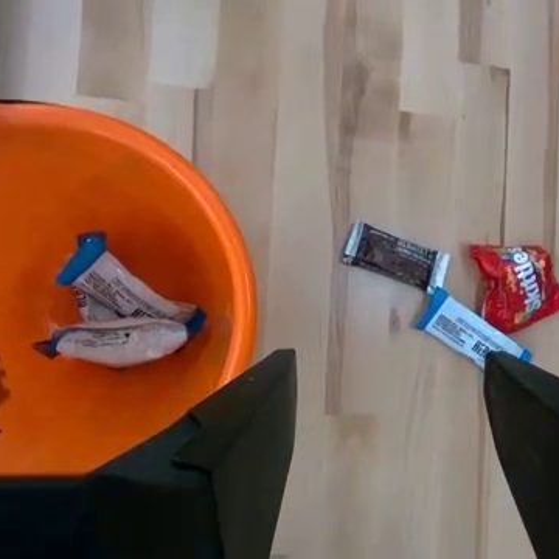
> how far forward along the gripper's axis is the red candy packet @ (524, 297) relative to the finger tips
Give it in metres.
0.240 m
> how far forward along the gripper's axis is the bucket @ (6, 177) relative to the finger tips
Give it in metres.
0.135 m
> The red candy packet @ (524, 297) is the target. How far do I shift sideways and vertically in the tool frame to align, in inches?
Right: 4.6 in, down: 3.0 in
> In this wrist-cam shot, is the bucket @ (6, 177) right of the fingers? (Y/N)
N
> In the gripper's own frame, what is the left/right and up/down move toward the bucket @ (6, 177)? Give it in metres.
Left: 0.168 m, up: 0.023 m
